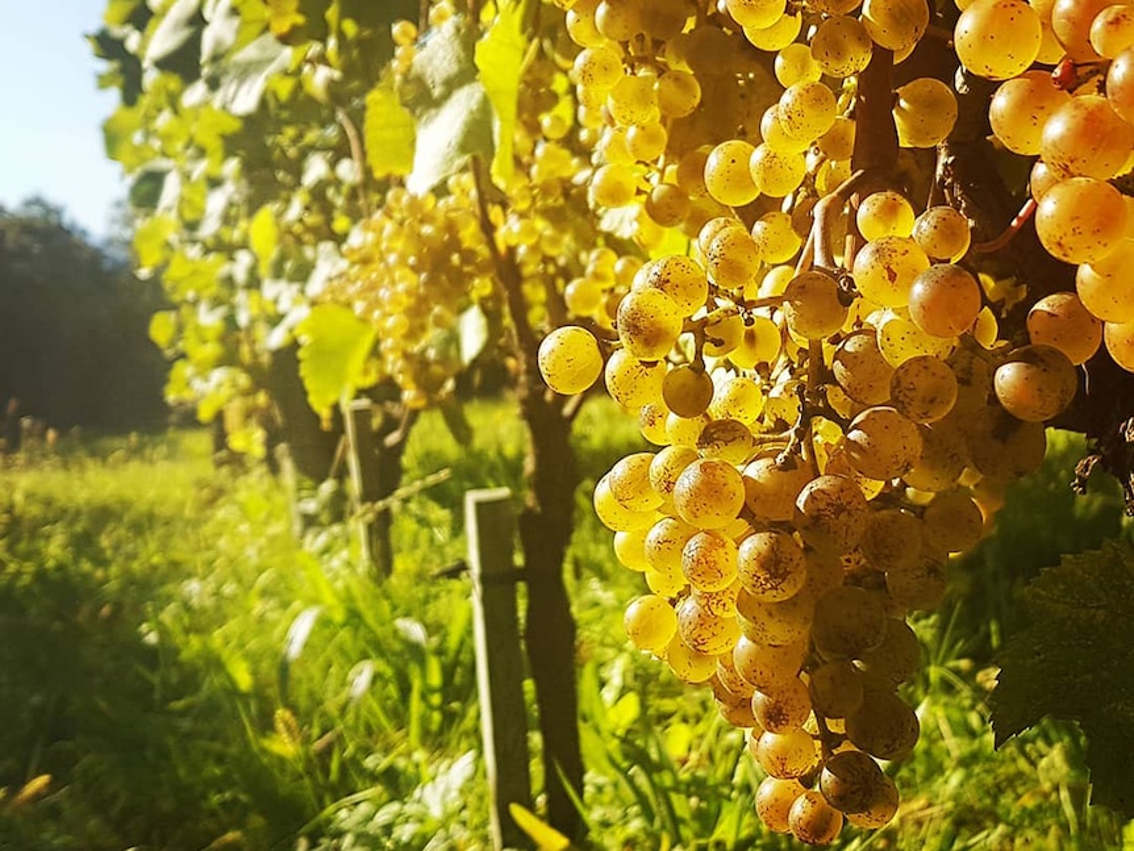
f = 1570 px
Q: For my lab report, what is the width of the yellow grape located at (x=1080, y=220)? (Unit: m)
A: 0.016 metres
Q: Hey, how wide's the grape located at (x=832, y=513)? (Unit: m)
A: 0.014 metres
